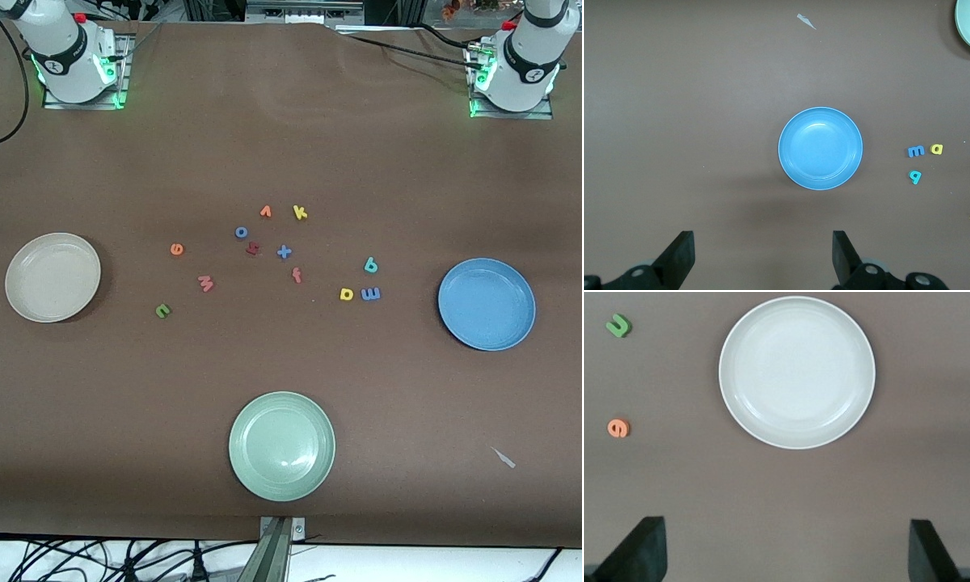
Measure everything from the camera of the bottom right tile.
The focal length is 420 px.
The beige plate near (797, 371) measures 20 cm across.
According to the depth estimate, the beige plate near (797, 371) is 54 cm from the camera.
